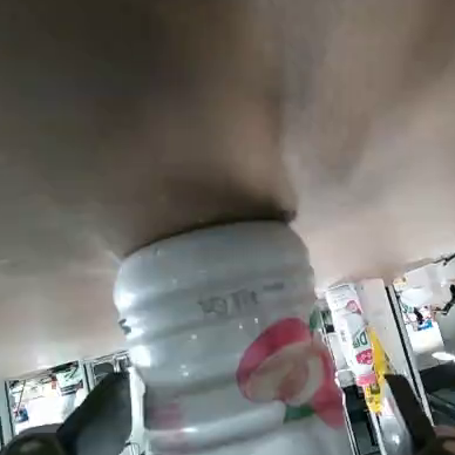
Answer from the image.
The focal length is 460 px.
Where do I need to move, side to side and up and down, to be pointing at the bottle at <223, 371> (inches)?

The offset is 0.3 inches to the left and 0.8 inches up.

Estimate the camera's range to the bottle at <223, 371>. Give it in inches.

Approximately 4.7 inches.

